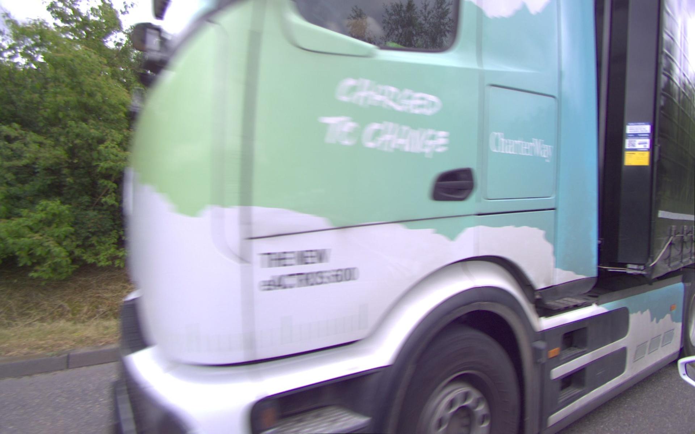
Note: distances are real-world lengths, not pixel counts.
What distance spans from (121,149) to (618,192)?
20.5 feet

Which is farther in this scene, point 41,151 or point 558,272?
point 41,151

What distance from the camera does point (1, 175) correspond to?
4.98 metres

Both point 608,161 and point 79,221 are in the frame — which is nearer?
point 608,161

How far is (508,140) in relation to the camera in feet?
6.15

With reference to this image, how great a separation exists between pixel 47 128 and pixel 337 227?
6915mm

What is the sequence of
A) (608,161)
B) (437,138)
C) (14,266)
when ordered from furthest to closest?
(14,266), (608,161), (437,138)

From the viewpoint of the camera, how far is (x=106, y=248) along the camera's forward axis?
558 centimetres

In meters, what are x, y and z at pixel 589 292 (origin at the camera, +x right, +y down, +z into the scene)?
(1.93, 0.57, 2.87)

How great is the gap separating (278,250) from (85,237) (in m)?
4.73

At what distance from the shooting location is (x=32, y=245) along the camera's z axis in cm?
449

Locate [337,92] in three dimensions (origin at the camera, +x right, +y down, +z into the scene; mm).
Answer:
(-60, -584, 1697)

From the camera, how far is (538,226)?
6.84ft

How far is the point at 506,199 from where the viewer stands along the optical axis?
1.90 metres

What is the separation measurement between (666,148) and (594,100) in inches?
50.5

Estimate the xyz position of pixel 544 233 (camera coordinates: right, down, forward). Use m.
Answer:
(1.16, 0.08, 2.13)

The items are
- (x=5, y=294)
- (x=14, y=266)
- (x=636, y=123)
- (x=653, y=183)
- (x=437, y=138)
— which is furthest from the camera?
(x=14, y=266)

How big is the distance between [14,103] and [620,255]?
25.4 ft

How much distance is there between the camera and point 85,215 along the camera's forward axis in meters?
5.34

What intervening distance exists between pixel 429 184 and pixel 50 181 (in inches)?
256

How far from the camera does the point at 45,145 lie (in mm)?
5898

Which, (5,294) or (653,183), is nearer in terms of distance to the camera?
(653,183)

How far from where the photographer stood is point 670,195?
3045mm
